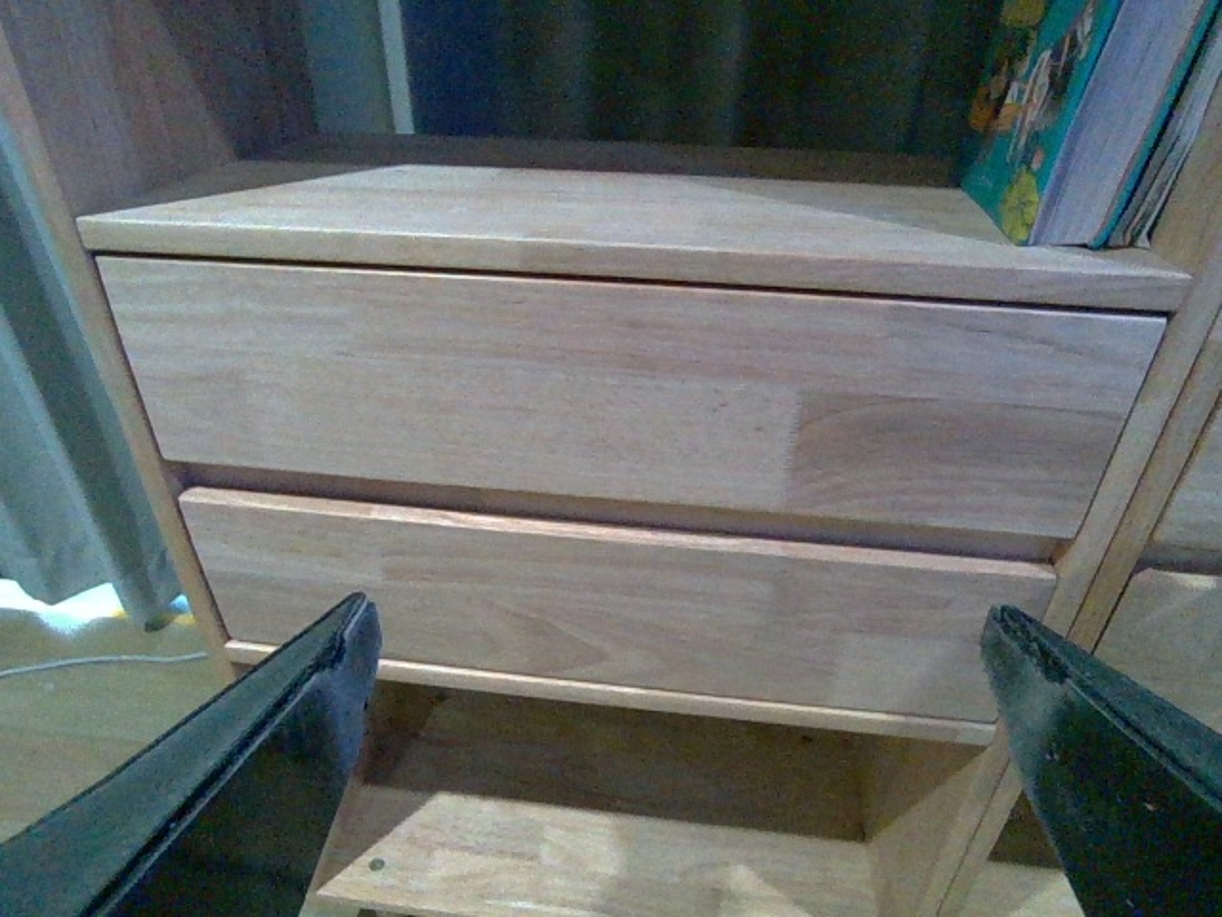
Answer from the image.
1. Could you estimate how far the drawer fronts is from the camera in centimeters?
Approx. 40.6 cm.
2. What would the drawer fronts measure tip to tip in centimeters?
Approx. 54.4 cm.
